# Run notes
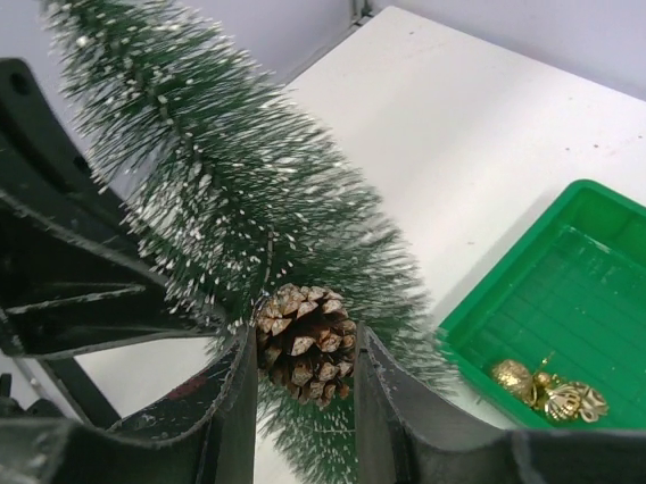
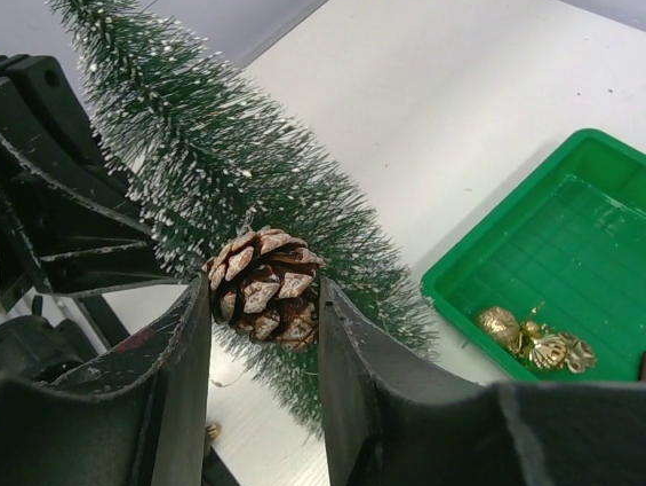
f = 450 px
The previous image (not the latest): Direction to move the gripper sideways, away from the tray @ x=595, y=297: left.
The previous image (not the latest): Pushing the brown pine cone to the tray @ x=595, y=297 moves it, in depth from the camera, farther
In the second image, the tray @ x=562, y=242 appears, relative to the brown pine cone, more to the right.
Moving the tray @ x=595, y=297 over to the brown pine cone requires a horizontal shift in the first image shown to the left.
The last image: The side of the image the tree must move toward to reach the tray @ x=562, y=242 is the right.
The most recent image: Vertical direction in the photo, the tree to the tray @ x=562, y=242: down.
